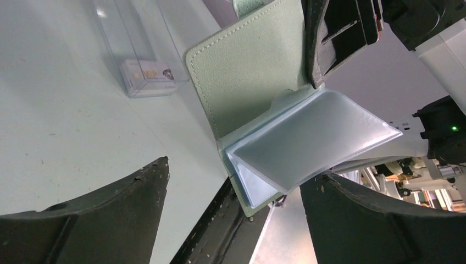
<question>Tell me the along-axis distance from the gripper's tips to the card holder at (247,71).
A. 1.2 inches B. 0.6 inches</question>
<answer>A. 1.2 inches</answer>
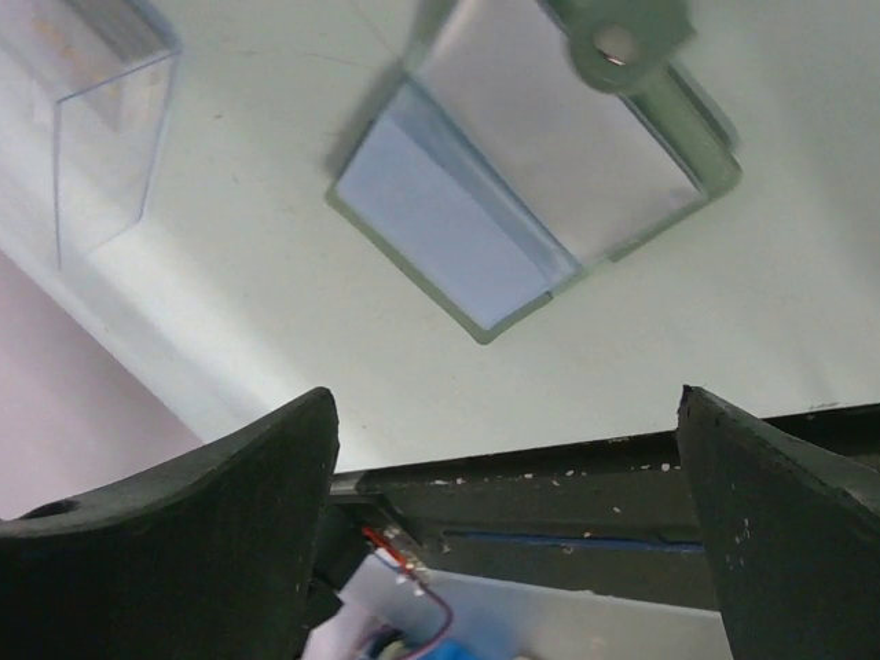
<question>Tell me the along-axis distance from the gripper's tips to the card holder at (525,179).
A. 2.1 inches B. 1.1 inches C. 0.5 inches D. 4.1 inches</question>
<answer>D. 4.1 inches</answer>
